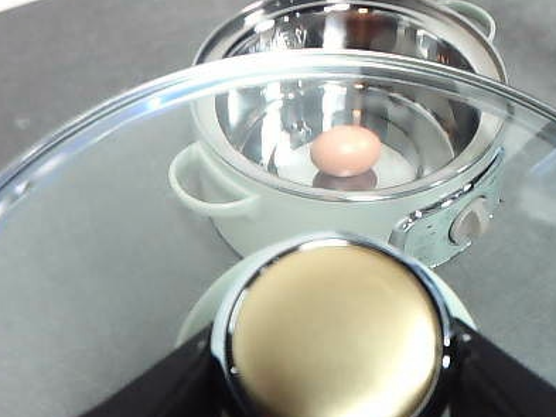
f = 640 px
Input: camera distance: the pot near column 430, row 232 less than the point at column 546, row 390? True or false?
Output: false
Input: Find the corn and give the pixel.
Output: corn not found
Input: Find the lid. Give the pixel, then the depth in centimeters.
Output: column 551, row 197, 56.1 centimetres
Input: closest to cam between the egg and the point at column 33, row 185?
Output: the point at column 33, row 185
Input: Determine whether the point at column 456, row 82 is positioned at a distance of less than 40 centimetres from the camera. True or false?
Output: true
